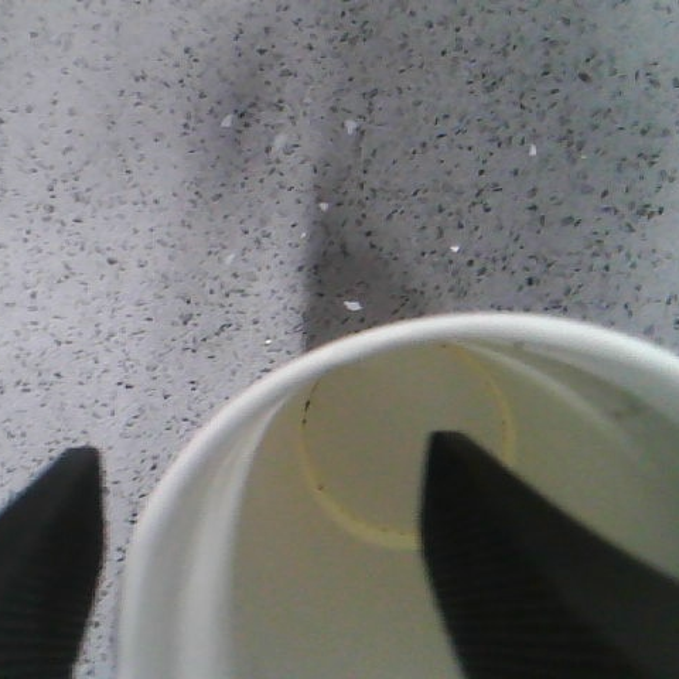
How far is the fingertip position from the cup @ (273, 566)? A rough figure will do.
5 centimeters
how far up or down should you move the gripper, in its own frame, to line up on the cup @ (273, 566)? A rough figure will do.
down: 4 centimeters
